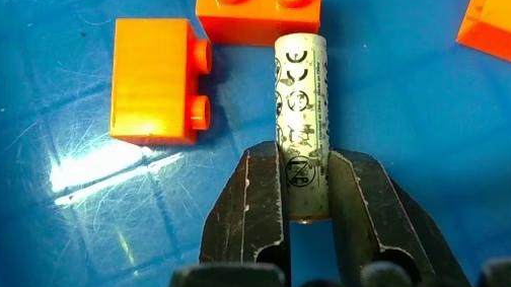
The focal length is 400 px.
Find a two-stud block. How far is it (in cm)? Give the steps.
Location: (259, 0)
Edge pixels: (196, 0), (320, 6)
Size in pixels = √((320 − 196)² + (6 − 0)²) = 124 px
Physical size ≈ 3.0 cm
Distance from the camera = focal length × physical size / size in pixels = 400 × 3.0 / 124 = 9.7 cm
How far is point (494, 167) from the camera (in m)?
0.11
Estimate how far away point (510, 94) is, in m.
0.11
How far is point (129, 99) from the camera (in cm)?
9.7
